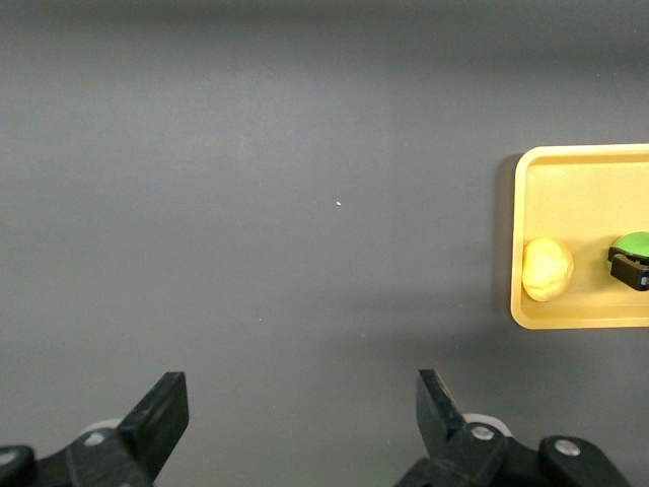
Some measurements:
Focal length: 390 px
What is the depth value of the spot at pixel (x=441, y=292)?
=> 601mm
Is it the spot at pixel (x=619, y=447) or the spot at pixel (x=170, y=391) that's closer to the camera?
=> the spot at pixel (x=170, y=391)
I'd like to know the distance between the spot at pixel (x=614, y=137) and the spot at pixel (x=226, y=78).
=> 568mm
Roughly how far is the spot at pixel (x=441, y=292) from the spot at pixel (x=249, y=122) in the actual scene?
=> 383mm
So how far away from us is the spot at pixel (x=614, y=137) in this picture?
=> 567mm
Camera distance of the spot at pixel (x=226, y=78)?
=> 561mm
